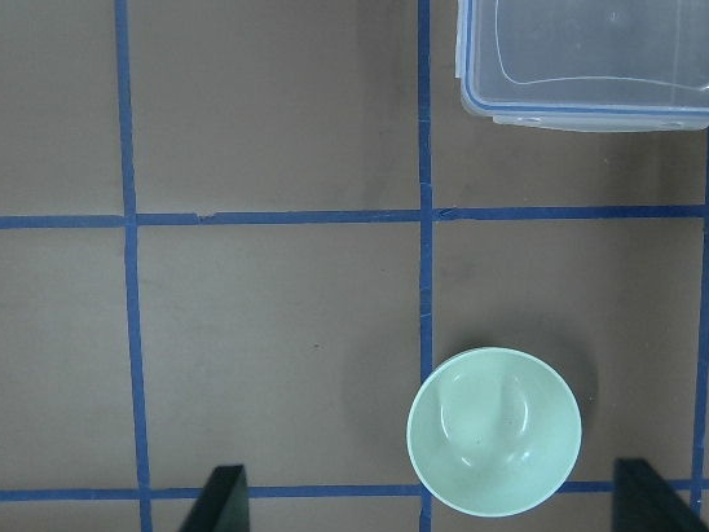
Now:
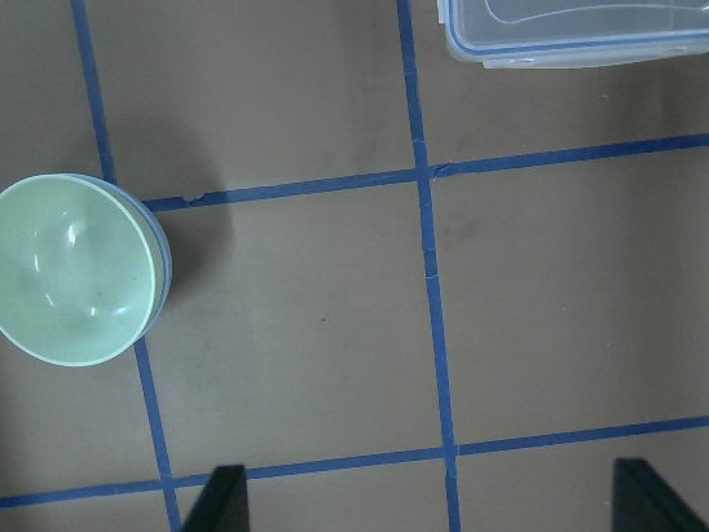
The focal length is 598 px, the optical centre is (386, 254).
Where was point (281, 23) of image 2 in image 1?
[308, 63]
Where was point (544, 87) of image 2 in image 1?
[548, 146]
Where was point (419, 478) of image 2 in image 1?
[394, 514]
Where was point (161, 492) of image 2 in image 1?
[136, 502]
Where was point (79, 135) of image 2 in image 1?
[105, 145]
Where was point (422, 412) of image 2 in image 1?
[403, 447]
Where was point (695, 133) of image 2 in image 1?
[688, 204]
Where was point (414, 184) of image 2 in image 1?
[417, 224]
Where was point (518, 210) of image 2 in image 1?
[514, 259]
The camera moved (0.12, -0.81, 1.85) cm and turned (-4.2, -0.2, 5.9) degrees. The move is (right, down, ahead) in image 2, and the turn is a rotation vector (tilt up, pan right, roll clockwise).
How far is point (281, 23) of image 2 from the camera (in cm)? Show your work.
Same point in image 1: (308, 63)
Lens distortion: small
With the camera's turn undone = (308, 63) rotated by (4.2, 0.2, -5.9) degrees = (286, 23)
Parallax in x = 286 − 281 = 5 px, too small to triangulate
Depth ≈ 45.1 cm
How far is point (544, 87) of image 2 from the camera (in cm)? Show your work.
Same point in image 1: (548, 146)
Lens distortion: small
With the camera's turn undone = (548, 146) rotated by (4.2, 0.2, -5.9) degrees = (539, 83)
Parallax in x = 539 − 544 = -5 px, too small to triangulate
Depth ≈ 46.3 cm
